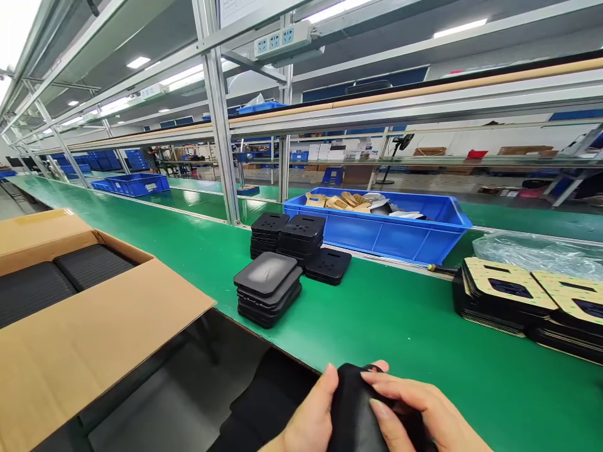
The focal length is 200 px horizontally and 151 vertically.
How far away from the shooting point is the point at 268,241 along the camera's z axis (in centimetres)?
54.4

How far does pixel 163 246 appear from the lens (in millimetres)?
664

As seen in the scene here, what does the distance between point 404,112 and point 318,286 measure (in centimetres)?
71.6

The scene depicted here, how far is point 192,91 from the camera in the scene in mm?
846

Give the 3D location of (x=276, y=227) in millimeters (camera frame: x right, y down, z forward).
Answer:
(-72, 5, 546)

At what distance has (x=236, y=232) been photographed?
2.512ft

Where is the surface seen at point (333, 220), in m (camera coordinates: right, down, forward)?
(0.090, -0.022, 0.673)

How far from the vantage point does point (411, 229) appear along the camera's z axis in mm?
614

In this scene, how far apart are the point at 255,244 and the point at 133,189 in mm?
1489

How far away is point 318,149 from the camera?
4.118 m

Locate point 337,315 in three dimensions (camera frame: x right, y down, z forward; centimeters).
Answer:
(6.6, 24.5, 43.9)

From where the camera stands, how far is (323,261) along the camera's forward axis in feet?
1.831

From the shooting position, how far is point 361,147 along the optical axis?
12.754ft

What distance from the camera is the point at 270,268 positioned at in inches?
16.28

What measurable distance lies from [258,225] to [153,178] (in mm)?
1444
